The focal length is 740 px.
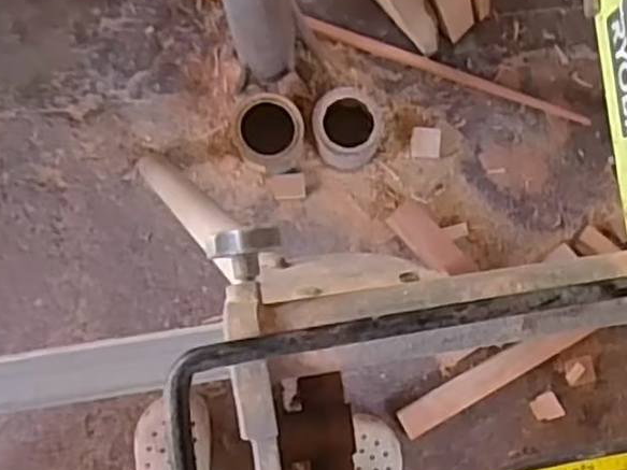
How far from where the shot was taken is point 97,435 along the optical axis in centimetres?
117.2

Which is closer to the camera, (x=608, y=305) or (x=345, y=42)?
(x=608, y=305)

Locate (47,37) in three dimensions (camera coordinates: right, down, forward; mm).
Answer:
(-387, -292, 1186)

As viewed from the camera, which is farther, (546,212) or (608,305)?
(546,212)

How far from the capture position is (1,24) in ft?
3.880

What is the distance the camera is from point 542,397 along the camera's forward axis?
117.7 centimetres

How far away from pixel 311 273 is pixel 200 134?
2.334ft

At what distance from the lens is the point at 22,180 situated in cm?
118.5

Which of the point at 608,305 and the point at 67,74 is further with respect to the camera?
the point at 67,74

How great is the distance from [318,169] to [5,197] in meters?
0.465

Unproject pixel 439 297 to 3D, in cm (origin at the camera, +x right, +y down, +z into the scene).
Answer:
(7.1, 3.5, 40.9)

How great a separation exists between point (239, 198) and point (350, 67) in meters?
0.280

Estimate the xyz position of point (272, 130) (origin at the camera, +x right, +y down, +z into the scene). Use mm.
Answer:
(-54, -148, 1079)

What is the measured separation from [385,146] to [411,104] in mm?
84

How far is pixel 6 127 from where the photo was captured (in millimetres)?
1181

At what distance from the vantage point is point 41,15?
119.0 cm

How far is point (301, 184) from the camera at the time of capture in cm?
118.1

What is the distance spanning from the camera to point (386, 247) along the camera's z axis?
1.203m

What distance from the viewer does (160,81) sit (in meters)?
1.206

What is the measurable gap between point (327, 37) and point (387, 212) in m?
0.297

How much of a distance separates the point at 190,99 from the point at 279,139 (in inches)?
7.82
